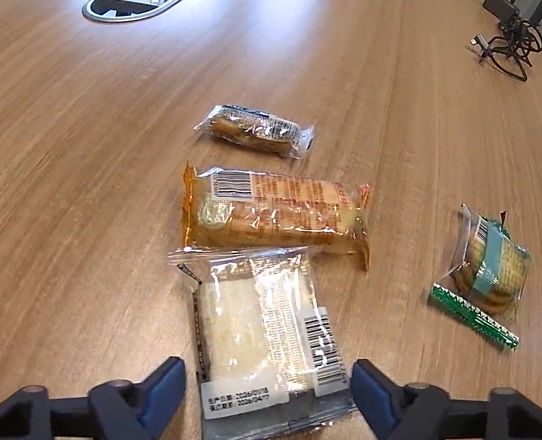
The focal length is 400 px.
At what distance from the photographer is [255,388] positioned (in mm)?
145

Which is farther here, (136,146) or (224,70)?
(224,70)

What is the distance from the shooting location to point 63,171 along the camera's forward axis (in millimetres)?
212

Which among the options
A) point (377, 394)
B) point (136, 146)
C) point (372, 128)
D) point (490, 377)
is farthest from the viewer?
point (372, 128)

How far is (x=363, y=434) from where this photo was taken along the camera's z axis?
0.158m

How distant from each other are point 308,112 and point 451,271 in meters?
0.148

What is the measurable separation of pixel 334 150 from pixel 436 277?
0.107m

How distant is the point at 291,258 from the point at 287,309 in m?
0.024

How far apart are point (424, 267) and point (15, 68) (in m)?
0.348

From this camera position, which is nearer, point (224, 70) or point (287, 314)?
point (287, 314)

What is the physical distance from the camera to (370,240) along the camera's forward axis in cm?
22.4

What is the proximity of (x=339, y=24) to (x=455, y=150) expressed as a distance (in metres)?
0.196

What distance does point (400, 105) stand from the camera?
1.038ft

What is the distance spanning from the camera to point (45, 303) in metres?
0.165

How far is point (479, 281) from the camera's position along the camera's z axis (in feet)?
0.655

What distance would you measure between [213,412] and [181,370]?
29mm

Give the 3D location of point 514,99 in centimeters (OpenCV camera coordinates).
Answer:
(29.2, -15.6, 39.9)

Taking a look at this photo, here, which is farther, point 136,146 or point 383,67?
point 383,67

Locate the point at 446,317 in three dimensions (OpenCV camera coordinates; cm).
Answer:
(10.0, 5.3, 20.4)

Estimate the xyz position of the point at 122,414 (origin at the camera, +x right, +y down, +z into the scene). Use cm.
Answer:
(-3.4, 4.4, 7.8)

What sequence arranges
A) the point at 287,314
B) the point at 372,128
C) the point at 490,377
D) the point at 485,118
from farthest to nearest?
1. the point at 485,118
2. the point at 372,128
3. the point at 490,377
4. the point at 287,314

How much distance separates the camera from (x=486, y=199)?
273 millimetres

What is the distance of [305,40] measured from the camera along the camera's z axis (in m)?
0.351
